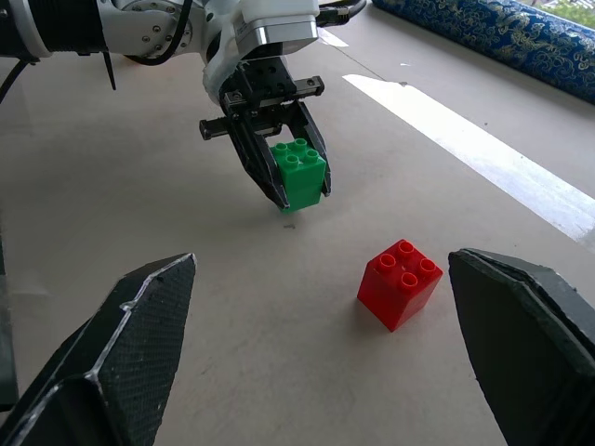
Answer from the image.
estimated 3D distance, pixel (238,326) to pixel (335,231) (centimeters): 9.4
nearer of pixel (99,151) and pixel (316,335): pixel (316,335)
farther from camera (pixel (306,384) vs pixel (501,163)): pixel (501,163)
